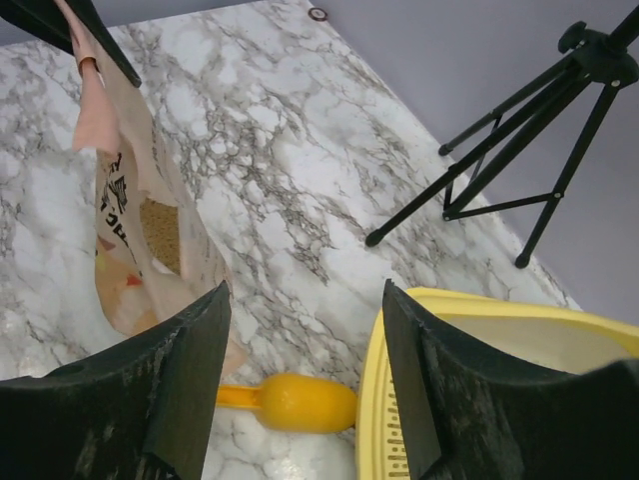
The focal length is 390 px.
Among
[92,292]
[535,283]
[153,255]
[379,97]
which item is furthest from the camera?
[379,97]

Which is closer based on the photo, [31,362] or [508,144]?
[31,362]

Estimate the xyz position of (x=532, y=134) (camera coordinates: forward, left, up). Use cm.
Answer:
(42.5, -23.0, 11.7)

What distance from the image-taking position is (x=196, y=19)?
0.689 meters

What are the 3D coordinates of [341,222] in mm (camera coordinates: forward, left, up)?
(561, -28, 28)

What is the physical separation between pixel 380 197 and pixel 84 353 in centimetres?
43.2

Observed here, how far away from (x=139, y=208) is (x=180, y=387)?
0.178 m

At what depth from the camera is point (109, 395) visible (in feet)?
0.208

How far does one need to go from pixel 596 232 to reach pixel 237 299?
489 mm

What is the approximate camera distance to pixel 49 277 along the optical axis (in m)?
0.436

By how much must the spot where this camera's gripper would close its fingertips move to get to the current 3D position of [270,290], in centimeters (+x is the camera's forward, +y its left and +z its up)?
(34.1, 5.9, -4.1)

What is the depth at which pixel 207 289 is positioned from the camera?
310 mm

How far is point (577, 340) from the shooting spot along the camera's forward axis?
1.613 feet

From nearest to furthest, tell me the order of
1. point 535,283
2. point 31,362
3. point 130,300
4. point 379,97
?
1. point 130,300
2. point 31,362
3. point 535,283
4. point 379,97

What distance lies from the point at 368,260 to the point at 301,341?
14.9 cm

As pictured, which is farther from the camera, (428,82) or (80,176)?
(428,82)

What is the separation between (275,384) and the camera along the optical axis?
0.405 m

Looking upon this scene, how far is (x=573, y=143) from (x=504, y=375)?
549 mm

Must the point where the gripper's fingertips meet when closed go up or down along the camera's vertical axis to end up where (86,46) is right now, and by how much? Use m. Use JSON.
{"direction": "up", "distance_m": 0.116}

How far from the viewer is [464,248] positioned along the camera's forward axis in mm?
592

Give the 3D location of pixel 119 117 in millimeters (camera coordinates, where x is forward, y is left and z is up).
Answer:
(190, 99, 61)

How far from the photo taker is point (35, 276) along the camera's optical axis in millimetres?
433

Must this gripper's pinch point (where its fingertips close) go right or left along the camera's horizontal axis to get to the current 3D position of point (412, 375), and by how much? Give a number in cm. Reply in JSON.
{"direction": "right", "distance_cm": 2.9}

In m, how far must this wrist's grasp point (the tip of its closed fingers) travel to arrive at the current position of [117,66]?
0.179

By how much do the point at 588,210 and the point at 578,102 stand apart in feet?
0.484

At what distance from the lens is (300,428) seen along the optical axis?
40.1cm

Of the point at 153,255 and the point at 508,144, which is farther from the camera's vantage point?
the point at 508,144
